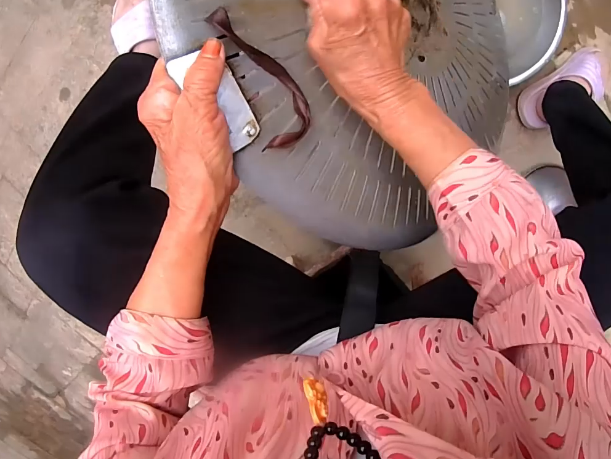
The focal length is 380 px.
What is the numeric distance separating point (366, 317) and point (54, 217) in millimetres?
281

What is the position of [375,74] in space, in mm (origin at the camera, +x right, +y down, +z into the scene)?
(47, -105, 239)

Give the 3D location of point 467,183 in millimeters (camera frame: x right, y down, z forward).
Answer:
(110, -32, 241)

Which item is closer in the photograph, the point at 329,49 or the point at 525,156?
the point at 329,49

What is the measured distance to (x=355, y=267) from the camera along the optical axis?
397 millimetres

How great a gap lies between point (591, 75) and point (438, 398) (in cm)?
61.0

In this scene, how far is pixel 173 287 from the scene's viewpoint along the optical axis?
0.813ft

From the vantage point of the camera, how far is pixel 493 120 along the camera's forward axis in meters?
0.45

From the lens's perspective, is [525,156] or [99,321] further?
[525,156]

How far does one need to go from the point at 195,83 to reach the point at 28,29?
59.4 cm

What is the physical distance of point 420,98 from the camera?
25.2cm

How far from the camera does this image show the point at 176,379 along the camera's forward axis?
253mm

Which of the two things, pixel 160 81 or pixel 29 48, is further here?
pixel 29 48

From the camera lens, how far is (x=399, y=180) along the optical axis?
347 mm

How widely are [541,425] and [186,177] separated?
0.24 metres

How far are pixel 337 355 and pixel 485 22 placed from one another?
0.46 metres

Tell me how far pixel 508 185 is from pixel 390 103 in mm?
99

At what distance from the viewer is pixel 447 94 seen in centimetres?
37.2

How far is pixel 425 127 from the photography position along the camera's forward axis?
0.24 meters

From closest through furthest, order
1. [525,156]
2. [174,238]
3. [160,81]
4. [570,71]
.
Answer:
[160,81] → [174,238] → [570,71] → [525,156]

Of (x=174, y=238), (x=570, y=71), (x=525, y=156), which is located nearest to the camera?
(x=174, y=238)

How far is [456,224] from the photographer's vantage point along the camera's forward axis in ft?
0.84

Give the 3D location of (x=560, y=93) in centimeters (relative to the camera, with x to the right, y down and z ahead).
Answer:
(37.6, -20.7, 44.2)
